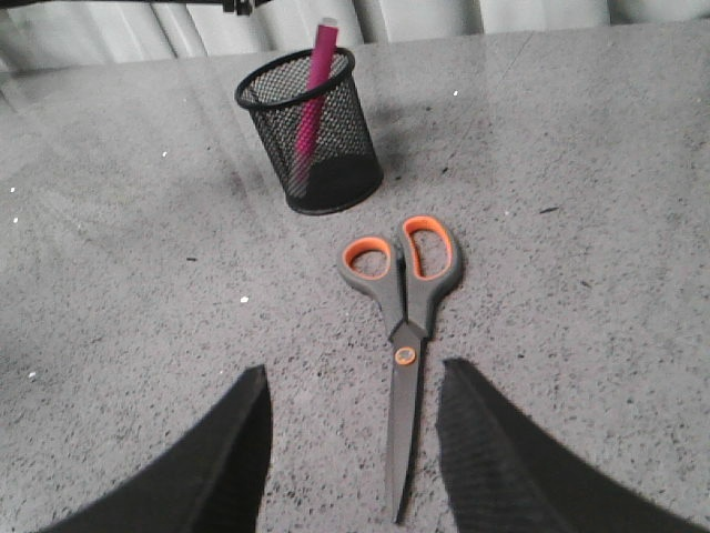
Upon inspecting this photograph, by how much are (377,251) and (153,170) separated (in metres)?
0.302

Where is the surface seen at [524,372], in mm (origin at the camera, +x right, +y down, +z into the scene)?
(80, 57, 266)

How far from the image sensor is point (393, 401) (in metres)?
0.270

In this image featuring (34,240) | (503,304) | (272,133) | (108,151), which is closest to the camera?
(503,304)

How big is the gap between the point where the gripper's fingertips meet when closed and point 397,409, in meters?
0.156

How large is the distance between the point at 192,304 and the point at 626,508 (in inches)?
13.42

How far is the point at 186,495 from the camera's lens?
6.8cm

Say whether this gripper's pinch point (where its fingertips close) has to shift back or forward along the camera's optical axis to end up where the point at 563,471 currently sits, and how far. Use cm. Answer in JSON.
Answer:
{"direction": "back", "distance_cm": 4.5}

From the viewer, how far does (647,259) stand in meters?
0.299

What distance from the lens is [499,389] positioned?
263 mm

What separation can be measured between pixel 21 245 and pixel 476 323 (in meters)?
0.427

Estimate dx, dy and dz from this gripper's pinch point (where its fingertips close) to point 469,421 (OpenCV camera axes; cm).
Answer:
(1.8, -0.4, -2.7)

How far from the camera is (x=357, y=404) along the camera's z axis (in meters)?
0.277

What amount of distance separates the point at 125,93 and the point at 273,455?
67.3cm

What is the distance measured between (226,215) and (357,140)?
5.09 inches

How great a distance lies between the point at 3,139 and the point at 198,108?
0.324m

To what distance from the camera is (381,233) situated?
0.381 metres

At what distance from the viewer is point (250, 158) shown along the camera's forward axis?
1.701 ft

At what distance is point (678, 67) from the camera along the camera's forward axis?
0.441 meters

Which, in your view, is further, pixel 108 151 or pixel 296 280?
pixel 108 151

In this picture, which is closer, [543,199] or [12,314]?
[543,199]

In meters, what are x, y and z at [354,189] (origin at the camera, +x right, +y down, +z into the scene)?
(-0.004, -0.050, 0.415)

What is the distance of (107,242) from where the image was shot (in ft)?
1.527

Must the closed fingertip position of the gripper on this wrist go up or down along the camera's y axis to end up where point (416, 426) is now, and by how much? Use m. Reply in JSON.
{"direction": "down", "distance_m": 0.050}

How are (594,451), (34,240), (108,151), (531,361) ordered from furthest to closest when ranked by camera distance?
(108,151), (34,240), (531,361), (594,451)

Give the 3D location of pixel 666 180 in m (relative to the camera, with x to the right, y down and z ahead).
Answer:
(0.192, -0.046, 0.343)

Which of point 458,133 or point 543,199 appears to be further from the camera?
point 458,133
